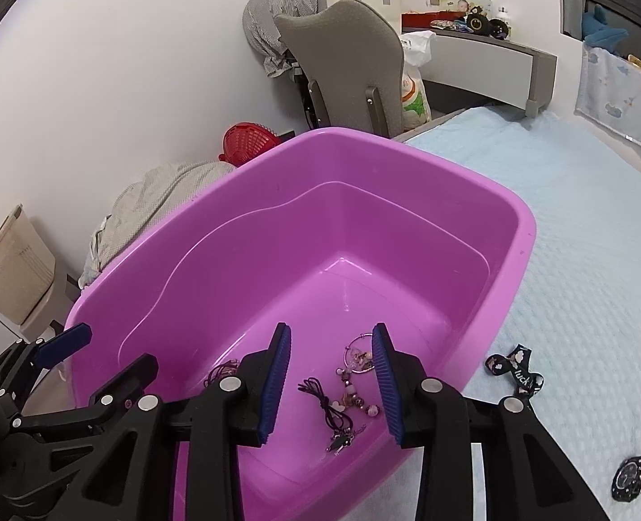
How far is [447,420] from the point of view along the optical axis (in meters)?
0.059

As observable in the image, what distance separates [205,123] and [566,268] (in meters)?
1.261

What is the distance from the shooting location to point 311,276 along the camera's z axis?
38.2cm

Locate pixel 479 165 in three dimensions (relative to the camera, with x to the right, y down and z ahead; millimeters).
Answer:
(336, -204, 493)

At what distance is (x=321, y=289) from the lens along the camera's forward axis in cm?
36.9

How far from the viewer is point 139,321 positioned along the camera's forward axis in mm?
233

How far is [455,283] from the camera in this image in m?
0.261

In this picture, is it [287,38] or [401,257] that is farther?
[287,38]

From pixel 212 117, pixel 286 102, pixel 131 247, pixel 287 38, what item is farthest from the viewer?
pixel 286 102

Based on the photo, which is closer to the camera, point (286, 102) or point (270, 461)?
point (270, 461)

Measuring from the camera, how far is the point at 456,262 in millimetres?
250

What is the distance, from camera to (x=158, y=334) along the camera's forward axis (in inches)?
10.01

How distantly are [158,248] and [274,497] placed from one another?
279 mm

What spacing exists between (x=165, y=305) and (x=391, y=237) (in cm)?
25.9

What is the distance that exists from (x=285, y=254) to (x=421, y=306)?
0.181 metres

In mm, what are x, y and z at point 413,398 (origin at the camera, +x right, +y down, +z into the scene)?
(28, 41, 73)

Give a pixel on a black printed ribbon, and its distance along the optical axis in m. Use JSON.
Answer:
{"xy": [516, 372], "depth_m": 0.220}

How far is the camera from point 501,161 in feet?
1.632
